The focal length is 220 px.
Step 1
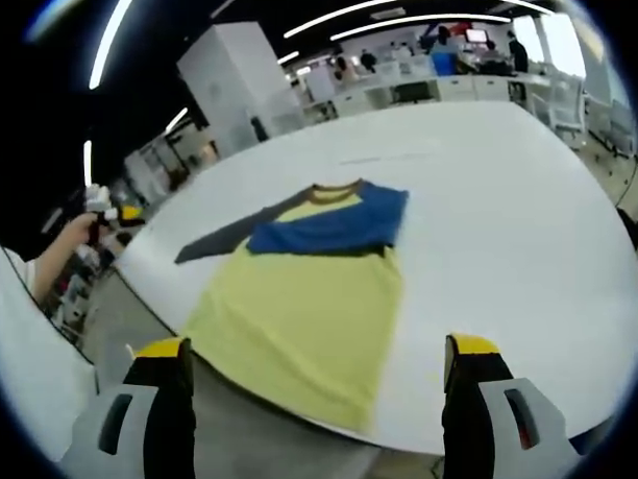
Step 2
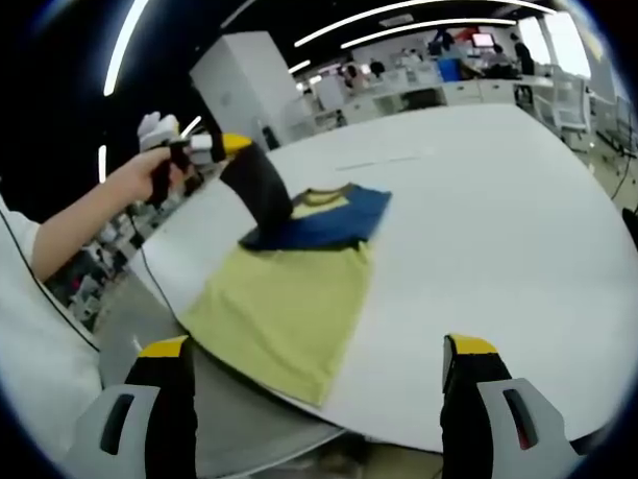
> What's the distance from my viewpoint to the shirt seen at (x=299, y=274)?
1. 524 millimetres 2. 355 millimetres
2
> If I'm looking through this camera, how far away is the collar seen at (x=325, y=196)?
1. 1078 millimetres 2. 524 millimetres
2
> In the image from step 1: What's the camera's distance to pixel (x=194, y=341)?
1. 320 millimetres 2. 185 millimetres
1
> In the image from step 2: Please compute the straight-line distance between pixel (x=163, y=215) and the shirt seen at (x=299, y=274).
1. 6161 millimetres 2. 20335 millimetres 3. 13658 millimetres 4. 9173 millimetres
1
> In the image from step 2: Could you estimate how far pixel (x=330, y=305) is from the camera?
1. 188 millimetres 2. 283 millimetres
2
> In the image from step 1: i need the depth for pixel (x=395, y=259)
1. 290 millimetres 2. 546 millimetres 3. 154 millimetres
1
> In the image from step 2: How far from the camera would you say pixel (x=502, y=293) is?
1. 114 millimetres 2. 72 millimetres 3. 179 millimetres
3
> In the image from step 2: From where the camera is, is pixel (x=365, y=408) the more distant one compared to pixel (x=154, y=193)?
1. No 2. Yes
1
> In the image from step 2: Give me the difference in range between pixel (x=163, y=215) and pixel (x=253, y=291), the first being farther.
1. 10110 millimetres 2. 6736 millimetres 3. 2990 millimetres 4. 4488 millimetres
4
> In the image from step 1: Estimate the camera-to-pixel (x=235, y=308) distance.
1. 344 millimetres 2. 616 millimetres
1
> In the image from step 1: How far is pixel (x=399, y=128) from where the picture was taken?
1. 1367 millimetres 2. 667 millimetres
2
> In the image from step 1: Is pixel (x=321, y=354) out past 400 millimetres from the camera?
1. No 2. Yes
1
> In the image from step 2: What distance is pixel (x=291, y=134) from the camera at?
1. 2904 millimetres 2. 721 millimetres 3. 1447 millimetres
1
